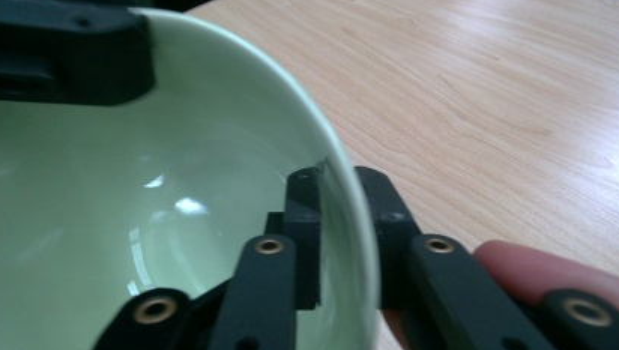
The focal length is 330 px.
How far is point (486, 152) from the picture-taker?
234mm

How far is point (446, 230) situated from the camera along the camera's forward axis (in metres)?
0.200

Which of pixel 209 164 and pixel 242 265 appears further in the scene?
pixel 209 164

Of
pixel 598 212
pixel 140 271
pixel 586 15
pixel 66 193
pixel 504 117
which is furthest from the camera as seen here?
pixel 586 15

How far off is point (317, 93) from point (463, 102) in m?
0.120

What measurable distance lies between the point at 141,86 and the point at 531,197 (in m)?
0.230

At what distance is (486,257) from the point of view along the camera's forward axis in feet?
0.227

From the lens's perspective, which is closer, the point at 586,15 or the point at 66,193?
the point at 66,193

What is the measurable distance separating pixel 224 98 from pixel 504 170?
7.89 inches

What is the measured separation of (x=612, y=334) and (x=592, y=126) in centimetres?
26.3

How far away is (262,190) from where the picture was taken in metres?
0.135

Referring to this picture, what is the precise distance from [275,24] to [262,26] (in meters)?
0.015

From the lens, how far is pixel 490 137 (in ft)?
0.794

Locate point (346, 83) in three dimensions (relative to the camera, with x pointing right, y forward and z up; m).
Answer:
(0.032, 0.289, 0.081)

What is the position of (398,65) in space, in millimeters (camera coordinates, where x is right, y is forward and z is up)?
(82, 300, 101)

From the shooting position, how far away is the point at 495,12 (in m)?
0.345

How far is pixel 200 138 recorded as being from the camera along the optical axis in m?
0.134

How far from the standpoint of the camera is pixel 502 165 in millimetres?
226

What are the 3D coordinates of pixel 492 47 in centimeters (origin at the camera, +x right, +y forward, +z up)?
(17.3, 30.8, 12.1)

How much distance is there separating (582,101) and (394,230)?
11.08 inches

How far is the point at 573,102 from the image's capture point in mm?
258

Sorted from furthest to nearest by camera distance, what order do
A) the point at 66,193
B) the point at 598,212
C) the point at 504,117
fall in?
the point at 504,117 → the point at 598,212 → the point at 66,193

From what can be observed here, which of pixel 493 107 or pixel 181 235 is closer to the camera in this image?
pixel 181 235
